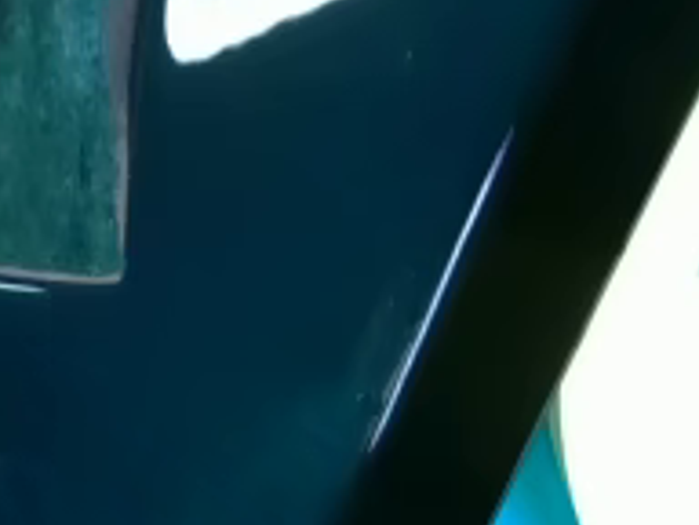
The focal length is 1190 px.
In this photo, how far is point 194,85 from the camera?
0.748ft

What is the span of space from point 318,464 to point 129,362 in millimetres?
48

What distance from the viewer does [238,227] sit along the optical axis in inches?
9.29

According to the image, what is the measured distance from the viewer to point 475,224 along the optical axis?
0.836 ft

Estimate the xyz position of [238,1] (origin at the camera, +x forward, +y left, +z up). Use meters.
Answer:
(0.229, 0.022, 0.049)

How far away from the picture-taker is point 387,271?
25.0 centimetres

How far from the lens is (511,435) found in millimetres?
230

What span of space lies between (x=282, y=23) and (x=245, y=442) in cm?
8.4

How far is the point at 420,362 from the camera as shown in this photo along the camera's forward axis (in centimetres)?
25.4

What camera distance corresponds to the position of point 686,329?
0.920 feet

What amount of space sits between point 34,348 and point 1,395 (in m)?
0.011

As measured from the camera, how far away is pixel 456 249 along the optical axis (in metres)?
0.255

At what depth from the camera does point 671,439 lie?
0.284 m

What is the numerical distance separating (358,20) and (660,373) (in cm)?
10.6

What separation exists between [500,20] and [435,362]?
0.069 m

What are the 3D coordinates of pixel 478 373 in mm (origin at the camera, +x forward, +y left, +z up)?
(245, -25, -23)

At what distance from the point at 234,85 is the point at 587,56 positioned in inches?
2.84

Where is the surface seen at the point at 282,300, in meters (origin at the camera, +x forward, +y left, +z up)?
(0.242, 0.014, -0.008)
